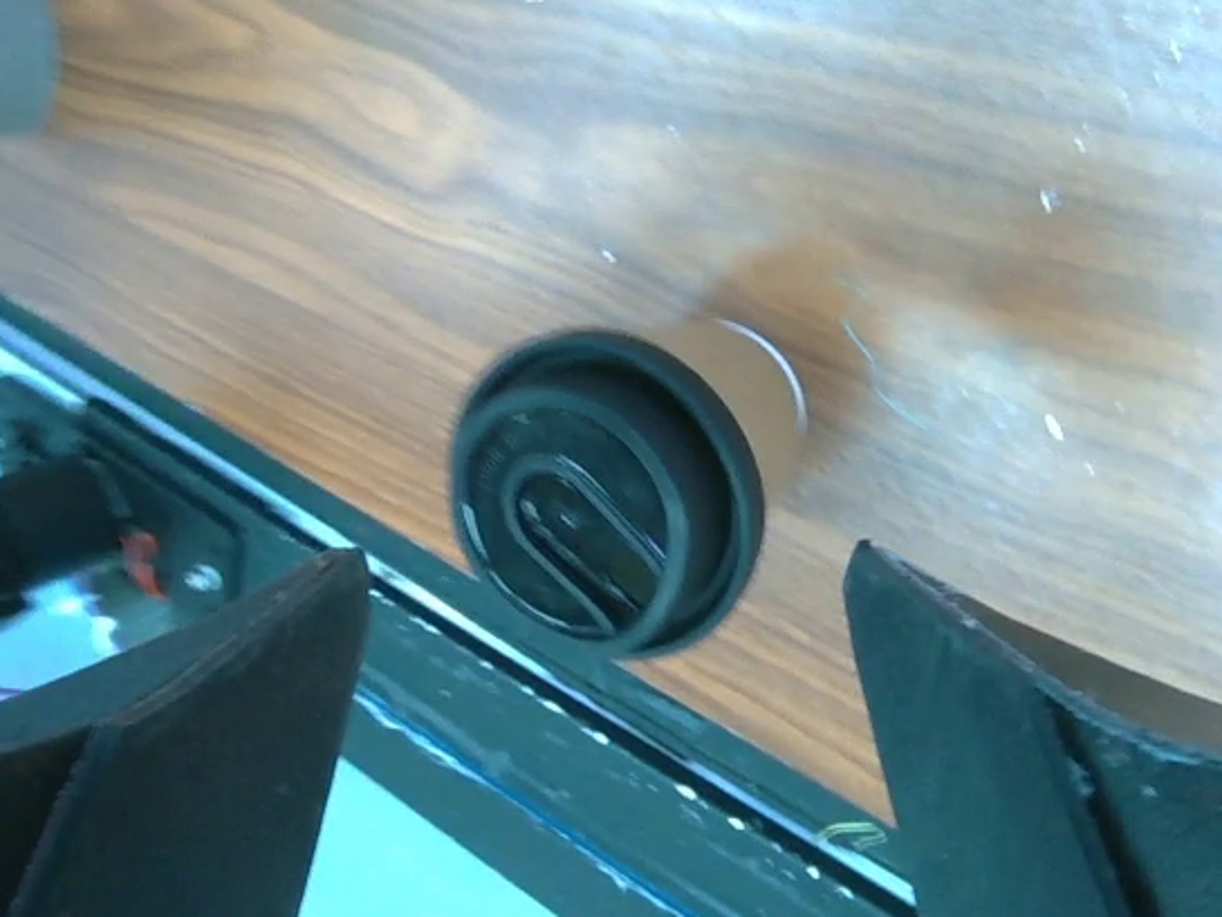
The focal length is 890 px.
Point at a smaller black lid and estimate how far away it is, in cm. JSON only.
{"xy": [606, 480], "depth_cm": 20.8}
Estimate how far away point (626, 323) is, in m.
0.310
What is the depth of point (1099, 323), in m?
0.241
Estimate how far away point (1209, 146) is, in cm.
21.7
